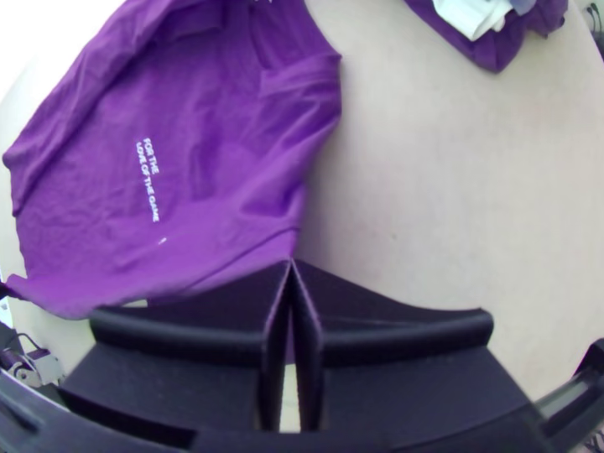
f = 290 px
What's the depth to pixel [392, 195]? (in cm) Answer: 20.9
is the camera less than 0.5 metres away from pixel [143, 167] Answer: Yes.
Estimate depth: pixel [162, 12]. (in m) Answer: 0.183
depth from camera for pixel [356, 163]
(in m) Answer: 0.212
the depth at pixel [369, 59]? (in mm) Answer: 200
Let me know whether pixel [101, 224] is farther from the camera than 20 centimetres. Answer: Yes.
